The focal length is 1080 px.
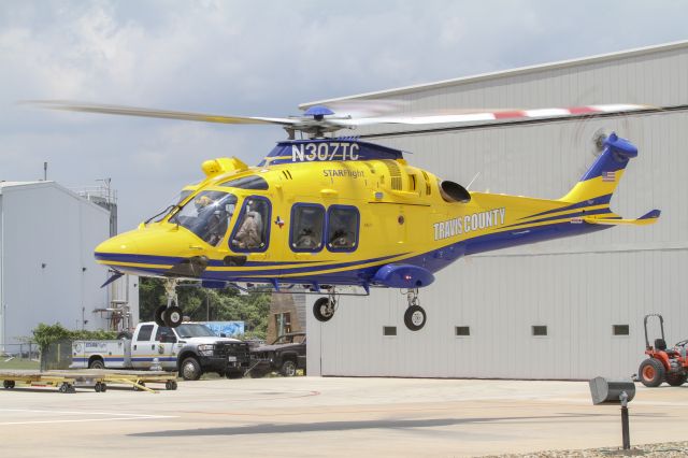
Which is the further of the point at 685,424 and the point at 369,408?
the point at 369,408

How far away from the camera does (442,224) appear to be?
2064 centimetres

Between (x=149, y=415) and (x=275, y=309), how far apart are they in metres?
28.0

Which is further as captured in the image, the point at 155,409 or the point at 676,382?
the point at 676,382

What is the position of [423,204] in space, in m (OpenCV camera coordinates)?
(1.48, -0.45, 20.22)

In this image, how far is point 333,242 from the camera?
62.0 feet

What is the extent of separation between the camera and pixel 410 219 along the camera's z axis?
2011 centimetres

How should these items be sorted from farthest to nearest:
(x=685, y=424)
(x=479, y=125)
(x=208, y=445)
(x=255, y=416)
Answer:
(x=479, y=125) > (x=255, y=416) > (x=685, y=424) > (x=208, y=445)

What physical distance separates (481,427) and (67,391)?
1401 cm

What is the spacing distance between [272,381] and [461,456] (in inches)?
832

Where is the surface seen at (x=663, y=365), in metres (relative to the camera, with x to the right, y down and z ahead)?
(7.84, 3.33, 26.41)

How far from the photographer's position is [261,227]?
18.0m

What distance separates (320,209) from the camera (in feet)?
61.3

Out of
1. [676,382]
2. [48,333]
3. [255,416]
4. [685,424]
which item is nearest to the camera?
[685,424]

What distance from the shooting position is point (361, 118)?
1903 centimetres

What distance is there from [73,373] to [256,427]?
11.6m

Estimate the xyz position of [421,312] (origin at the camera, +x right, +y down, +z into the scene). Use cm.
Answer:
(147, 157, 2027)

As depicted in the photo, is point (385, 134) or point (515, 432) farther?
point (385, 134)

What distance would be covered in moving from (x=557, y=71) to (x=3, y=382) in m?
18.2

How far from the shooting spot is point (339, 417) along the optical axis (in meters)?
19.3

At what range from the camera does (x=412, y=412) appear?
21.1m

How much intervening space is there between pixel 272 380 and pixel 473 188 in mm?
8800

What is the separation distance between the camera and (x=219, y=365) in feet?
109
